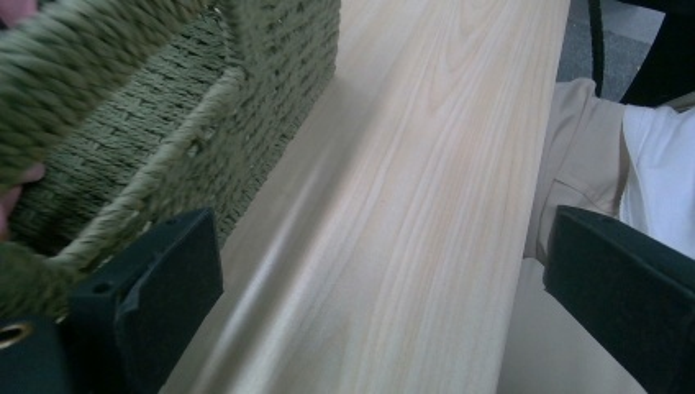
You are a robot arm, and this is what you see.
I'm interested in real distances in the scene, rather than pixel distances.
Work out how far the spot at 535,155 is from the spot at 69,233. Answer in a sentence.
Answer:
Measured in 3D, the distance from the spot at 535,155 to the spot at 69,233 is 25.0 centimetres.
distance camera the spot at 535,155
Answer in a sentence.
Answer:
Seen from the camera, the spot at 535,155 lies at a depth of 21.5 centimetres.
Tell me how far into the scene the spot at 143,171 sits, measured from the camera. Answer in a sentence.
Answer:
Relative to the camera, the spot at 143,171 sits at a depth of 10.2 centimetres.
